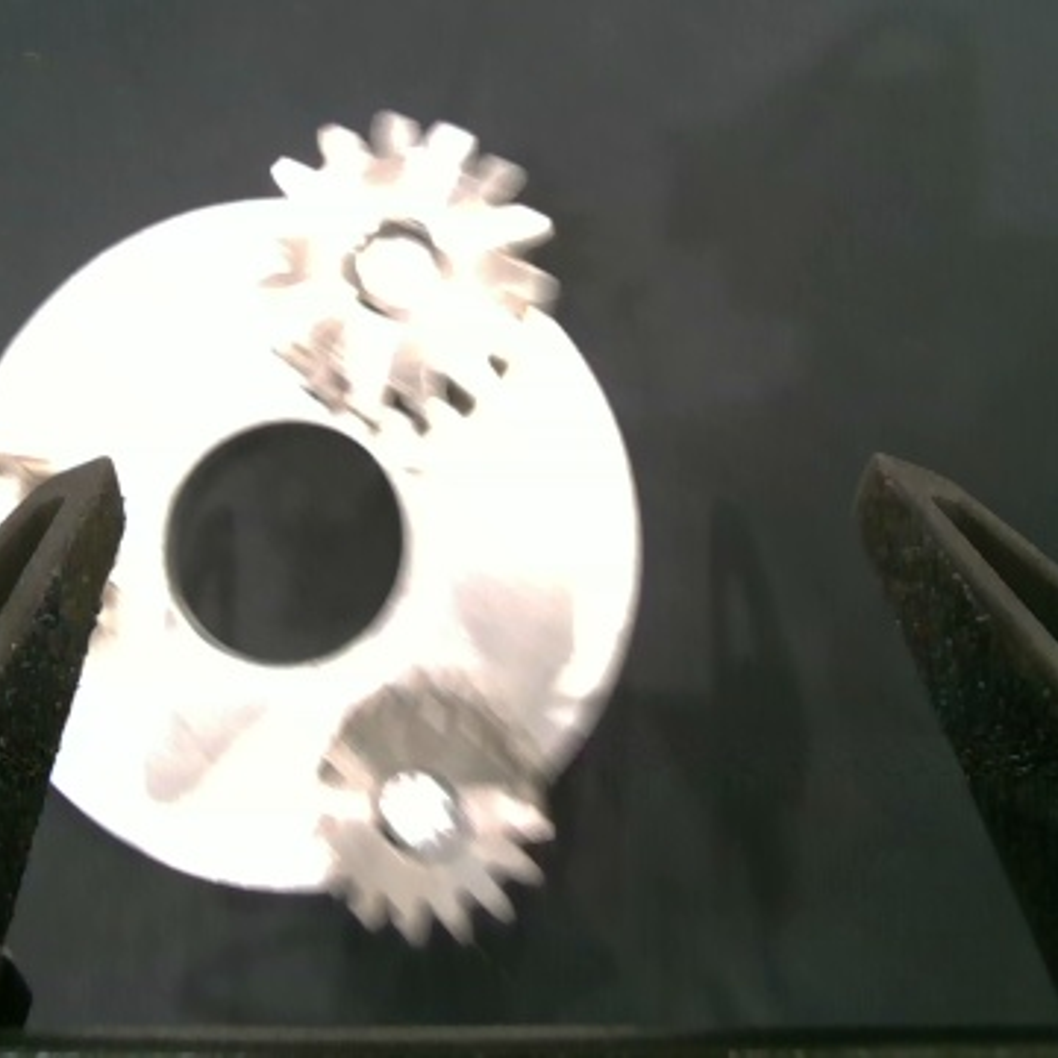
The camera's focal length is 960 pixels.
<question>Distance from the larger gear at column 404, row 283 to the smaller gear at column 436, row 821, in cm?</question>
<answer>9.0 cm</answer>
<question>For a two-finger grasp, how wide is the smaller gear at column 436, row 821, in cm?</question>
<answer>3.6 cm</answer>
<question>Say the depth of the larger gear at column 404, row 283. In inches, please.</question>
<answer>6.2 in</answer>
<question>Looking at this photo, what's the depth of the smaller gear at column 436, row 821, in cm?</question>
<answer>16.0 cm</answer>
